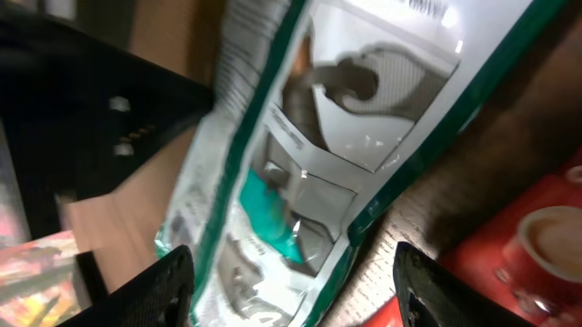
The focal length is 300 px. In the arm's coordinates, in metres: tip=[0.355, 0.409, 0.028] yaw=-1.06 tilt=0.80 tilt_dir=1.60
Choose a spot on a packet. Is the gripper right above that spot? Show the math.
Packet: pixel (356, 80)
Going straight down, the gripper lands at: (312, 258)
Error right in the picture ~ 0.018 m
Error up in the picture ~ 0.059 m
Picture right, in the arm's axes = (cos(yaw), sin(yaw)) = (cos(-1.06), sin(-1.06)) = (0.489, -0.872)
Picture up, in the arm's axes = (-sin(yaw), cos(yaw)) = (0.872, 0.489)
Move = error right * picture right + error up * picture up = 0.018 * (0.489, -0.872) + 0.059 * (0.872, 0.489) = (0.060, 0.013) m
Goal = tip + move = (0.355, 0.409) + (0.060, 0.013) = (0.415, 0.422) m
Length of the move = sqrt(0.060**2 + 0.013**2) = 0.061 m
Lined up (within 0.02 m)? 0.061 >= 0.02, so no
